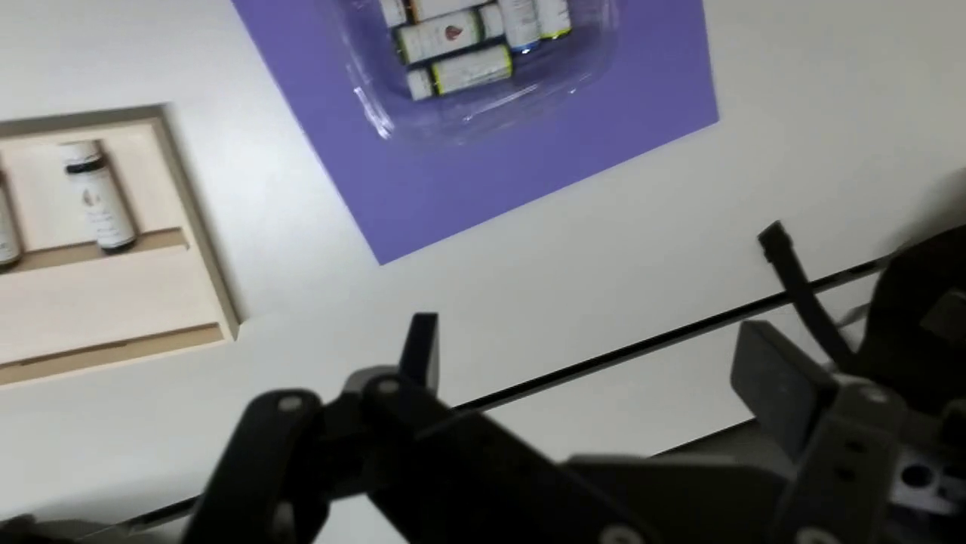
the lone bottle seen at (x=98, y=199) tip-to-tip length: 8cm.
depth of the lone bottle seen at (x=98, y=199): 39cm.
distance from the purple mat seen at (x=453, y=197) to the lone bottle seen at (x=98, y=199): 26cm.
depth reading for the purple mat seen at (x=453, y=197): 47cm.
